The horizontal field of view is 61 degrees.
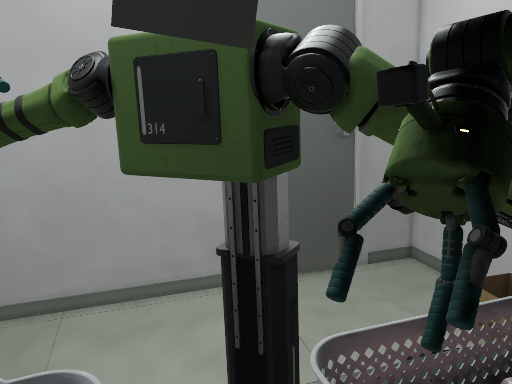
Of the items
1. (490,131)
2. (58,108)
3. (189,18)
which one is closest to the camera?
(490,131)

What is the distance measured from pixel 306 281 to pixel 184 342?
0.982 m

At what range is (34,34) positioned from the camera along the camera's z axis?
2.265 m

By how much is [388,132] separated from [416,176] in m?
0.278

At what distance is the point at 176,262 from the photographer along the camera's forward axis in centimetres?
271.4

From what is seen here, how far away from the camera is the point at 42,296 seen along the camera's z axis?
2.523 m

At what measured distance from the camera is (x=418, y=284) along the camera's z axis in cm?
274.9

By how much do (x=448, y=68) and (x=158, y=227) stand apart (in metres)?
2.428

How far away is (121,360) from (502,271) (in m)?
2.077

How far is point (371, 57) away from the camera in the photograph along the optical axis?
0.554m

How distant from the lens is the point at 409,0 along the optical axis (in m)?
2.830

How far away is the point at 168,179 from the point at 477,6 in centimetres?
201.4

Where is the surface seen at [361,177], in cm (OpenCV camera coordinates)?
(72.1, -9.9, 296.2)

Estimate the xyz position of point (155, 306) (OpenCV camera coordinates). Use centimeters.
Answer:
(-59.9, 68.3, 258.5)

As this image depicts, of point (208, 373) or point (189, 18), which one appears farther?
point (208, 373)

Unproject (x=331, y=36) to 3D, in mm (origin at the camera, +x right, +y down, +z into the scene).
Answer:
(97, -200, 558)

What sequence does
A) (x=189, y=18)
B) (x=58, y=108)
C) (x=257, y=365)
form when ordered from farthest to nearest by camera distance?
(x=257, y=365), (x=58, y=108), (x=189, y=18)

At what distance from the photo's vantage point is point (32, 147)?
92.99 inches

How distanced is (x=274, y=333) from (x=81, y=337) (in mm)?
1746

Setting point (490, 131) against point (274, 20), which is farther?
point (274, 20)

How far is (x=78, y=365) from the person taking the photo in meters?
2.022

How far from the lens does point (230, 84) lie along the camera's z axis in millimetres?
601

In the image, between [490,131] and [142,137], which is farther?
[142,137]
